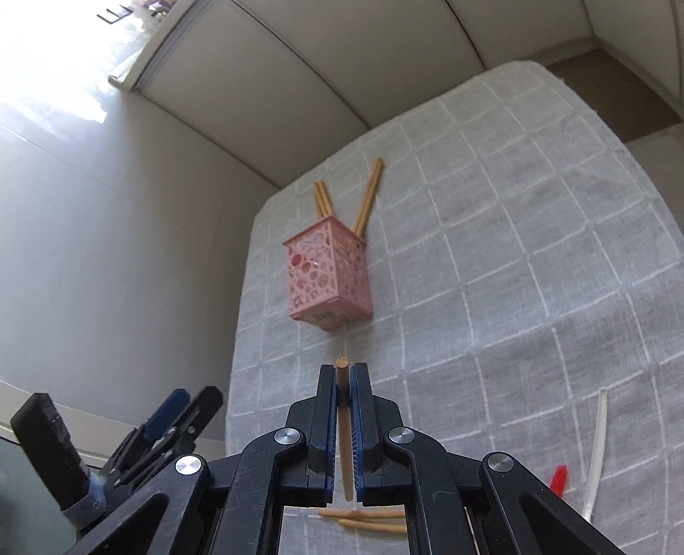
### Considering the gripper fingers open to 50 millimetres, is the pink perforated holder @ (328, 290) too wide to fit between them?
yep

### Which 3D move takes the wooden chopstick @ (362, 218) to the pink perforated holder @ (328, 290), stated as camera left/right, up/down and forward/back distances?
left 38 millimetres, down 90 millimetres, back 89 millimetres

